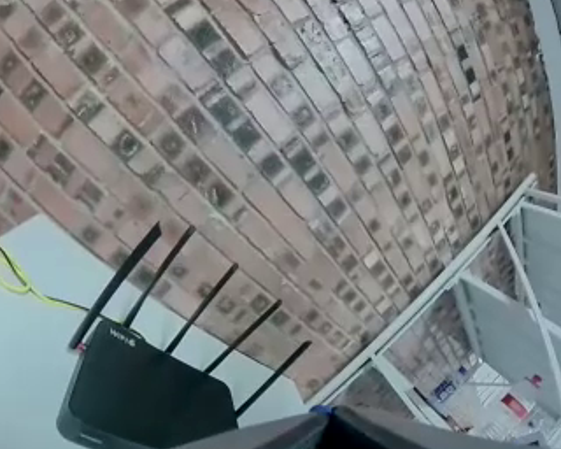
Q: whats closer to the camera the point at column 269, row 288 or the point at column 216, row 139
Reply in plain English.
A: Of the point at column 269, row 288 and the point at column 216, row 139, the camera is closer to the point at column 216, row 139.
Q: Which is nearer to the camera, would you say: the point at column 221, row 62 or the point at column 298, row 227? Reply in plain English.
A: Of the point at column 221, row 62 and the point at column 298, row 227, the shallower in depth is the point at column 221, row 62.
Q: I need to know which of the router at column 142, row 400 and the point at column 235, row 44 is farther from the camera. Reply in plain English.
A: As for the router at column 142, row 400 and the point at column 235, row 44, the farther away is the point at column 235, row 44.
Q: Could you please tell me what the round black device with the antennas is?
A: It's a router, but it's angular rather than round.
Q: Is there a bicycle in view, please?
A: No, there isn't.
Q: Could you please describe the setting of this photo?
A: It looks like an indoor space with a brick wall and white metal shelving or framing.
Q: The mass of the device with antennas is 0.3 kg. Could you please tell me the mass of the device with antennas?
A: It is 0.3 kg.
